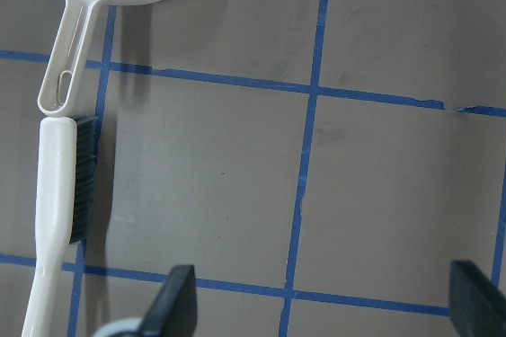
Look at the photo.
**Question:** I need to line up with the white brush handle at <57, 152>. How far sideways in inches?
**Answer:** 10.1 inches left, more or less.

